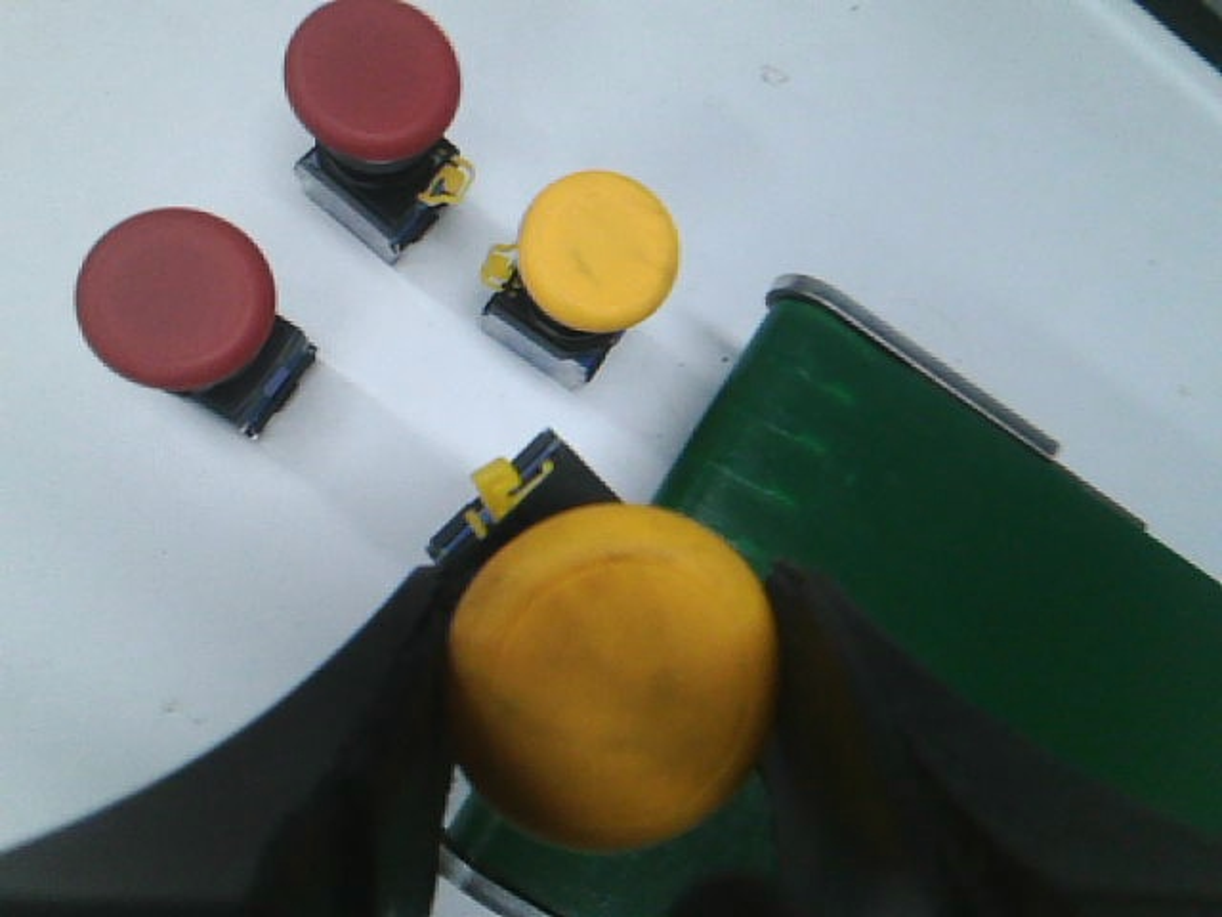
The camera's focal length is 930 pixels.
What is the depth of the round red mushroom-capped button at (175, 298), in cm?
19.5
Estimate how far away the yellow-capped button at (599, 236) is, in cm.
22.0
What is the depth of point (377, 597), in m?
0.266
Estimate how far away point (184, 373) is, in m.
0.194
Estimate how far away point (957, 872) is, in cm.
7.2
